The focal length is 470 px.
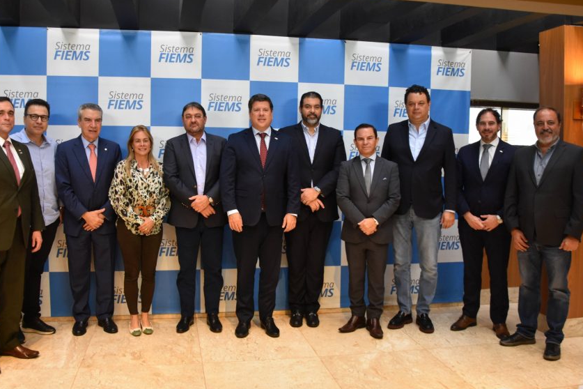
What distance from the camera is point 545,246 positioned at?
3.45 m

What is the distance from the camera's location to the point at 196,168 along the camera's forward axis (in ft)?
12.1

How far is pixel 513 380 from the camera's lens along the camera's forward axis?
3.01m

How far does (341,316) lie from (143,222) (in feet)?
6.32

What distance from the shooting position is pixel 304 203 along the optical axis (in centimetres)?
376

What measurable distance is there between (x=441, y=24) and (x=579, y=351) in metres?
2.74

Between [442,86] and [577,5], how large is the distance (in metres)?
3.31

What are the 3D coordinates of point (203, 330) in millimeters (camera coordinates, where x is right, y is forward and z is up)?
(-709, 3781, -1093)

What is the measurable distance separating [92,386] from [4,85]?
259 cm

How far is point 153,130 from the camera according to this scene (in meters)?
4.02

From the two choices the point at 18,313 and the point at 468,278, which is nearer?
the point at 18,313

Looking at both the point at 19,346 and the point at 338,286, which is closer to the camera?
the point at 19,346

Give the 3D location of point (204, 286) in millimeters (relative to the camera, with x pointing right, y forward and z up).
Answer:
(-710, 3822, -746)

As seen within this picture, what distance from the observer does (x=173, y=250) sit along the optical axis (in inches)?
160

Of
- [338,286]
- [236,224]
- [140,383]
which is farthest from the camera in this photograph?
[338,286]

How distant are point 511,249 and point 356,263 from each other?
2.06 meters

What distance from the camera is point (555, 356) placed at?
11.0 feet

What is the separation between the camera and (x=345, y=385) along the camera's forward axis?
286cm

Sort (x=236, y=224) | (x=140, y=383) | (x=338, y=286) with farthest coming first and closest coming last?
(x=338, y=286) > (x=236, y=224) > (x=140, y=383)

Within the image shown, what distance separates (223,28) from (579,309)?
151 inches

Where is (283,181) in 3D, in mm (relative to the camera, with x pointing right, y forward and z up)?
(-66, 3688, 101)

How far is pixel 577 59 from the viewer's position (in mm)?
3808

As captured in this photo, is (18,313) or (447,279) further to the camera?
(447,279)
